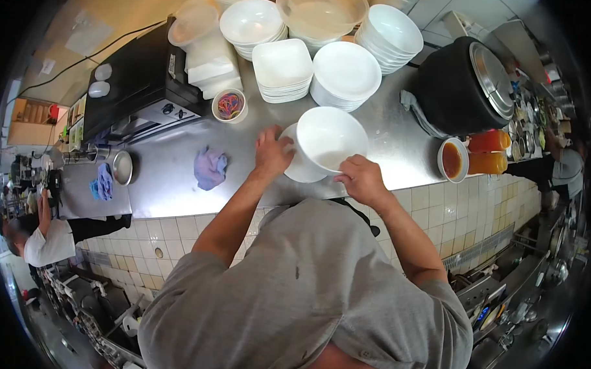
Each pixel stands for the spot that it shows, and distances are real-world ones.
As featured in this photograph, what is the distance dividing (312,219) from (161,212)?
0.643m

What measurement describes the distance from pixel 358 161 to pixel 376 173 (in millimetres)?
49

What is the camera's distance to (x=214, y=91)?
1.953 ft

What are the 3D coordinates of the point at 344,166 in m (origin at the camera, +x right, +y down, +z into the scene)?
(0.106, -0.039, 0.426)

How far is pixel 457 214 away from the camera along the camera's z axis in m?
1.742

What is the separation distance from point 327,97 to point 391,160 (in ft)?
1.037

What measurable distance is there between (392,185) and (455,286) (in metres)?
2.410

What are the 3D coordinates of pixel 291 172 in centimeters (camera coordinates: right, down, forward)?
(-1.2, -3.8, 61.7)

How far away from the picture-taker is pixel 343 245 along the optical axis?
29.0 centimetres

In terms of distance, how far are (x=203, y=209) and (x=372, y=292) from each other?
0.634 meters

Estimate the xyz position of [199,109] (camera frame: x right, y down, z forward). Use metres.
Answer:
(-0.331, -0.258, 0.596)

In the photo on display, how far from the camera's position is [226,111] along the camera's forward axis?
0.565 metres

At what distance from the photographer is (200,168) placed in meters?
0.613

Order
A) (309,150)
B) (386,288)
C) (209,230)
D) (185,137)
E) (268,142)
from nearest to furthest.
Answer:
(386,288), (209,230), (309,150), (268,142), (185,137)

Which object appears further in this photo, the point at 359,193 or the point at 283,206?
the point at 283,206

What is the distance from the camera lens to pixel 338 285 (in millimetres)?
214

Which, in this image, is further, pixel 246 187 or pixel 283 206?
pixel 283 206

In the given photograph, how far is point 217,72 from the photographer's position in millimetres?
485

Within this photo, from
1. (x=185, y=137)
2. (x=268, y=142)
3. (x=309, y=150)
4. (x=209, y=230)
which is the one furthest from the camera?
(x=185, y=137)

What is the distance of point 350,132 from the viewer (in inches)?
19.47

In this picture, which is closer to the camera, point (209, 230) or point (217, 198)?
point (209, 230)

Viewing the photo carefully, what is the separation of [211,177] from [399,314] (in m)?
0.627

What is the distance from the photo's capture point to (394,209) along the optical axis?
40.0cm
